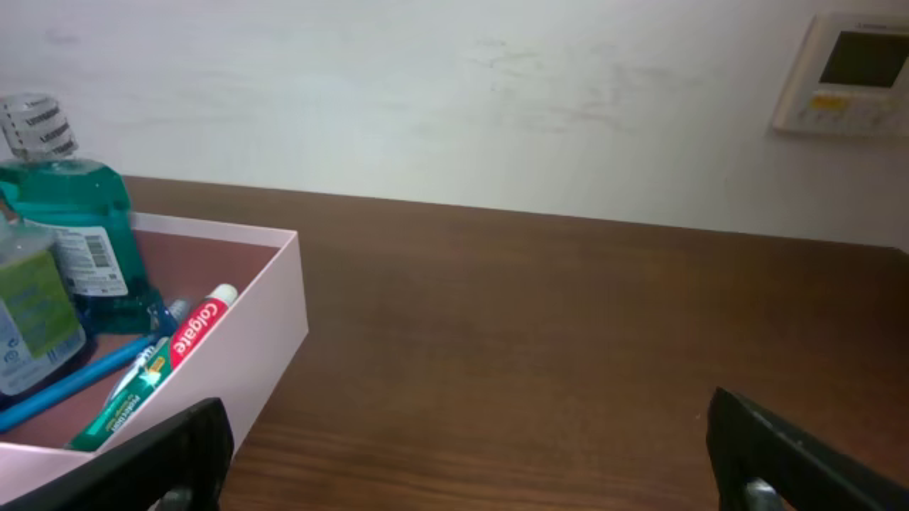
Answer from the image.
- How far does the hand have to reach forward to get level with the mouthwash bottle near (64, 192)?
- 20.9 cm
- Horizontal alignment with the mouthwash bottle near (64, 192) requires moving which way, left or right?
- left
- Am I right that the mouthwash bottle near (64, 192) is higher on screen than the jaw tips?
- yes
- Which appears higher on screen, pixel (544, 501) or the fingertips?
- the fingertips
